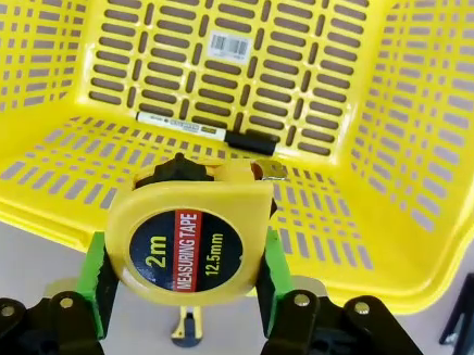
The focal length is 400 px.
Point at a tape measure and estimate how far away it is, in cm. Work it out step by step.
Position in the image: (185, 236)
Edge pixels: (108, 225), (265, 235)
Size in the image = √((265 − 108)² + (235 − 225)²) = 157 px
True size ≈ 4.9 cm
Distance from the camera = focal length × true size ÷ size in the image = 400 × 4.9 ÷ 157 = 12.5 cm
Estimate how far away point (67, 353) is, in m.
0.079
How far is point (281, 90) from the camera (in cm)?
36.7
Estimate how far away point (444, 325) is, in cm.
41.1
